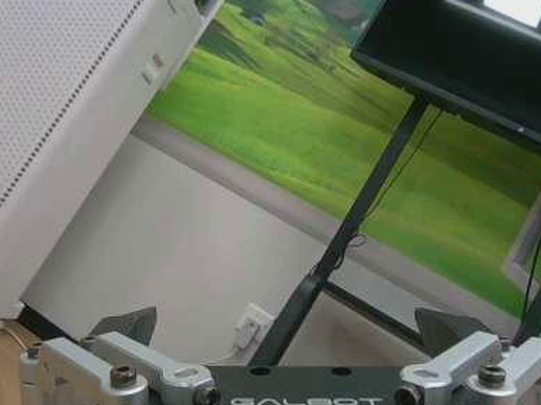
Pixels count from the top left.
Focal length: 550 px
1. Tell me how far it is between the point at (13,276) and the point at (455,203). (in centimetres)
122.8
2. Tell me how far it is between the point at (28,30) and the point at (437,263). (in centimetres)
125.1
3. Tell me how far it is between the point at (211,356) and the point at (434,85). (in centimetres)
97.3
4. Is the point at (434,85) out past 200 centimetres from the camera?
No.
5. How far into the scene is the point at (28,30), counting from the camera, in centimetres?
134.3
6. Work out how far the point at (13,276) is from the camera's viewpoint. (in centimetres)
140.3
